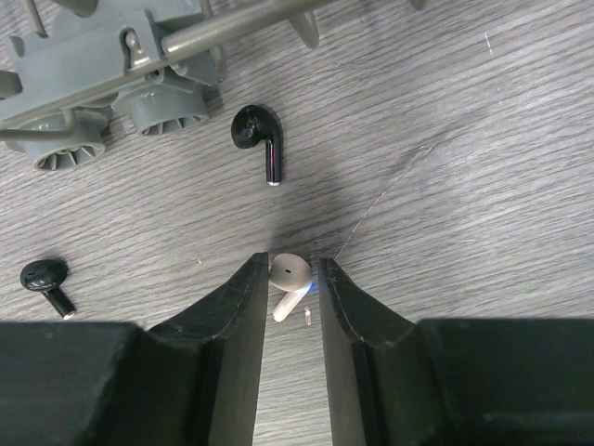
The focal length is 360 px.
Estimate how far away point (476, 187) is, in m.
0.14
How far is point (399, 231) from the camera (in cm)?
14.6
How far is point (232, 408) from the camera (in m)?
0.07
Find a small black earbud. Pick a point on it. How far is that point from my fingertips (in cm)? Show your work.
Where the fingertips would meet: at (291, 266), depth ~ 14.9 cm
Small black earbud: at (42, 276), depth ~ 16.8 cm
Ahead = object depth - fingertip depth = 16.8 - 14.9 = 1.9 cm
Right of the fingertips ~ -11.7 cm
Down from the fingertips ~ 0.7 cm
Total distance = sqrt(ahead**2 + right**2 + down**2) = sqrt(1.9**2 + (-11.7)**2 + 0.7**2) = 11.9 cm
